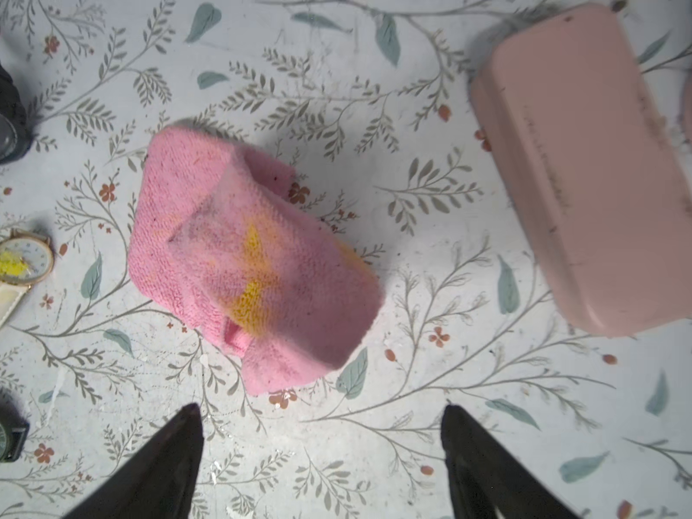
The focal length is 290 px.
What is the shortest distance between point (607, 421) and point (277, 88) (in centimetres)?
29.1

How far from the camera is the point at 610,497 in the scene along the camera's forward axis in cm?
19.1

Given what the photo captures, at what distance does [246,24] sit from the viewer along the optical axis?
0.20m

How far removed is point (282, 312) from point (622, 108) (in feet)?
0.66

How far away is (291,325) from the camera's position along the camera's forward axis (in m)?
0.13

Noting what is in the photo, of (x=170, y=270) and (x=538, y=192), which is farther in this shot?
(x=170, y=270)

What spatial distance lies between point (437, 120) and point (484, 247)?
0.272 feet

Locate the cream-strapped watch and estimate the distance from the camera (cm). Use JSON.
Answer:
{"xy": [18, 264], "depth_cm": 18.2}

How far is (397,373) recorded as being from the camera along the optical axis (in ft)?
0.64

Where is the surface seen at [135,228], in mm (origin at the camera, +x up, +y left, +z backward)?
(20, 143, -187)

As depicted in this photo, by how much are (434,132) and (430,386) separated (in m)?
0.15

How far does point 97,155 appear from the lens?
200mm

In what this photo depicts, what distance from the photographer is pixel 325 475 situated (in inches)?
7.64

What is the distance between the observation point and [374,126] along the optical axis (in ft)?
0.64

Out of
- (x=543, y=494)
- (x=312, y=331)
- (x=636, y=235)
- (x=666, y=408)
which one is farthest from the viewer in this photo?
(x=666, y=408)

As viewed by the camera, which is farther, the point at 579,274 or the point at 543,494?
the point at 579,274

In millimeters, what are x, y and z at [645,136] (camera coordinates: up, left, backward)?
(60, -156, -163)

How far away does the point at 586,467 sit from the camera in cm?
19.1

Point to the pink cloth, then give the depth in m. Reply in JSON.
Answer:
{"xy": [247, 264], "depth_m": 0.136}
